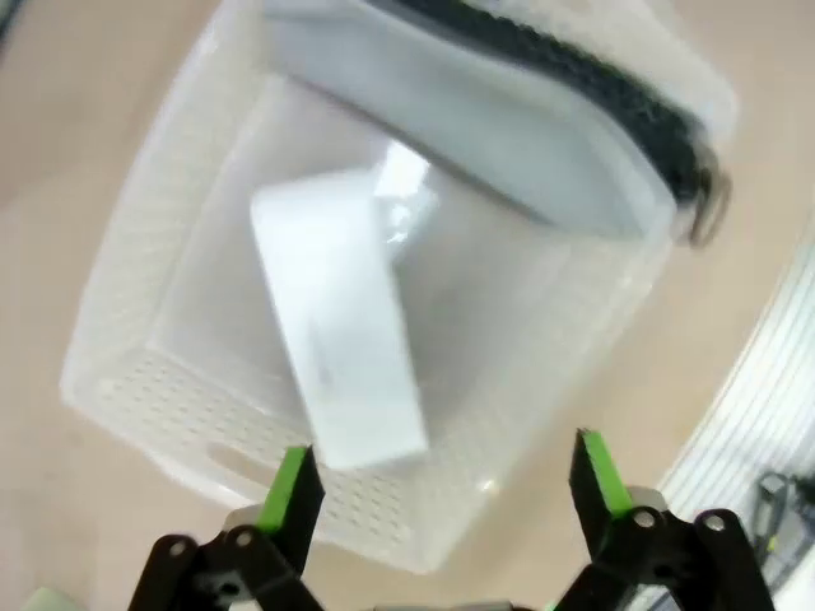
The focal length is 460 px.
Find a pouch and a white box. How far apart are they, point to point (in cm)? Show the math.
Pouch: at (471, 121), depth ≈ 17.2 cm
White box: at (344, 318), depth ≈ 18.7 cm
Difference across the image ≈ 9.4 cm
Depth difference = 18.7 - 17.2 = 1.5 cm
Distance = √(difference across the image² + depth difference²) = √(9.4² + 1.5²) = 9.5 cm
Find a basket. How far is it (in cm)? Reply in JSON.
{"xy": [152, 381], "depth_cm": 22.7}
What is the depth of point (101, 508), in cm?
27.8
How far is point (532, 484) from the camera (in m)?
0.292
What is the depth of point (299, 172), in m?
0.235
